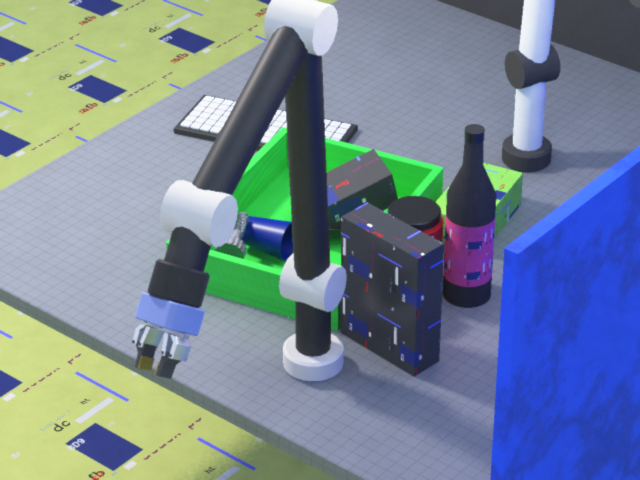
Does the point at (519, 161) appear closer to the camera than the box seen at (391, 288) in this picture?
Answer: no
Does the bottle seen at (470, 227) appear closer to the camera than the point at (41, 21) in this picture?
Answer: yes
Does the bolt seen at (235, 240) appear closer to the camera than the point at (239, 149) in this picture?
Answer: no
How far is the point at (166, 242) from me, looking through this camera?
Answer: Around 10 feet.
